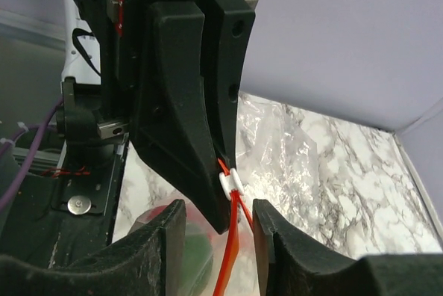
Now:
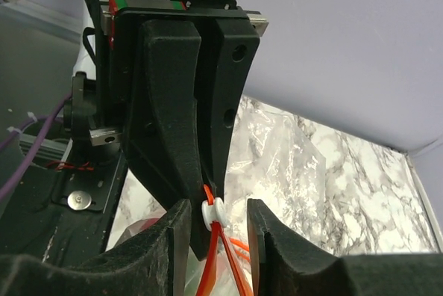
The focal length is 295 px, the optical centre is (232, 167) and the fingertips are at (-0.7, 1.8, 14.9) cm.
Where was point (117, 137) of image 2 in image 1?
[124, 128]
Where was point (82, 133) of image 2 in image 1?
[77, 137]
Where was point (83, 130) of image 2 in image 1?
[79, 133]
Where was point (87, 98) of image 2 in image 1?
[79, 102]
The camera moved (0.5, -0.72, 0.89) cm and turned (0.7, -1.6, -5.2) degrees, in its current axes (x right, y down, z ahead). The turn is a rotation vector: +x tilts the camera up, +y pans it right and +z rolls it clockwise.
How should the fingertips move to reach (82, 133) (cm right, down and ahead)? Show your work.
In image 1: (77, 137)
Lens distortion: small
With the camera's turn undone = (77, 137) rotated by (-0.7, 1.6, 5.2) degrees = (91, 128)
Disparity in x = 91 − 82 = 9 px, too small to triangulate
Estimated depth ≈ 34.1 cm
Right of the camera ≈ -17.6 cm
Down from the camera ≈ -4.0 cm
From the fingertips = (right, down, depth) − fingertips = (-17.6, -4.0, 34.1) − (-0.7, 1.8, 14.9) = (-16.9, -5.8, 19.2) cm
Would closing now pinch that exact spot? no
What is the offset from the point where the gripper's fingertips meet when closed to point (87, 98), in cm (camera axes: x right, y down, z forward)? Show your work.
In image 1: (79, 102)
Lens distortion: small
With the camera's turn undone = (79, 102) rotated by (-0.7, 1.6, 5.2) degrees = (96, 94)
Disparity in x = 96 − 87 = 9 px, too small to triangulate
Estimated depth ≈ 33.5 cm
Right of the camera ≈ -16.7 cm
Down from the camera ≈ -7.9 cm
From the fingertips = (right, down, depth) − fingertips = (-16.7, -7.9, 33.5) − (-0.7, 1.8, 14.9) = (-16.0, -9.7, 18.6) cm
Would closing now pinch that exact spot? no
